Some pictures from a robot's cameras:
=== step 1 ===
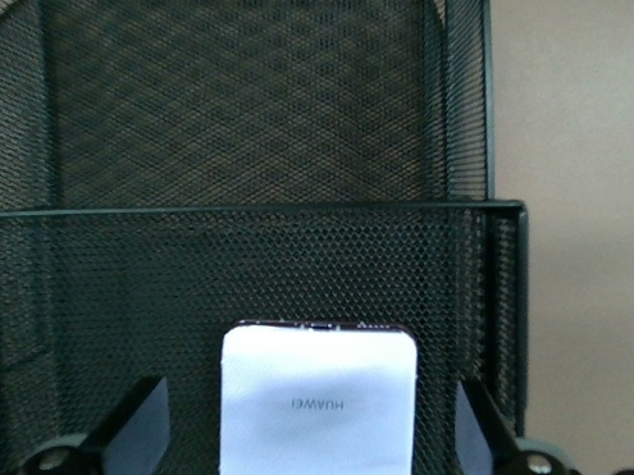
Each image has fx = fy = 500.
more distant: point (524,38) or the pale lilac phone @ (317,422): Point (524,38).
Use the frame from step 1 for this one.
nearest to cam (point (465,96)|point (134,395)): Point (134,395).
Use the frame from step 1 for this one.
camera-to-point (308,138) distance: 31.9 centimeters.
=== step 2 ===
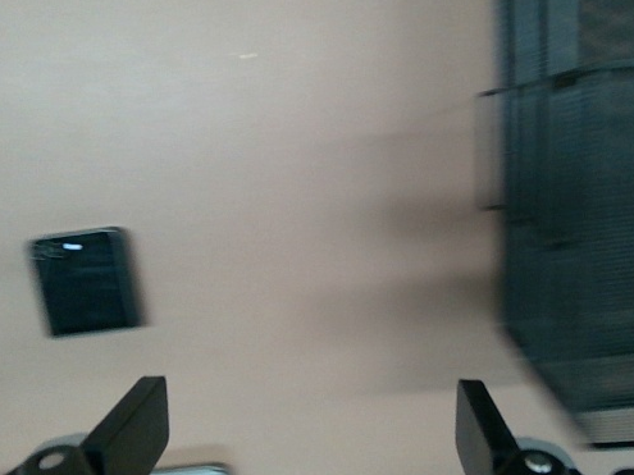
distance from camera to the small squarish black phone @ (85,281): 41.3 centimeters.
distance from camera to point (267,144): 38.2 centimeters.
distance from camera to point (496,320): 40.1 centimeters.
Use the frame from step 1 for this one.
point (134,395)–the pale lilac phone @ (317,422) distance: 7.4 centimeters.
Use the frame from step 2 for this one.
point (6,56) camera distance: 37.9 centimeters.
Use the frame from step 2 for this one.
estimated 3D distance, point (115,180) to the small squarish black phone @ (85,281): 8.7 centimeters.
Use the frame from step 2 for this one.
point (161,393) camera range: 15.5 centimeters.
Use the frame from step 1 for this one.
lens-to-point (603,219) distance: 32.7 centimeters.
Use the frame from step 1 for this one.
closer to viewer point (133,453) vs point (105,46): Point (133,453).
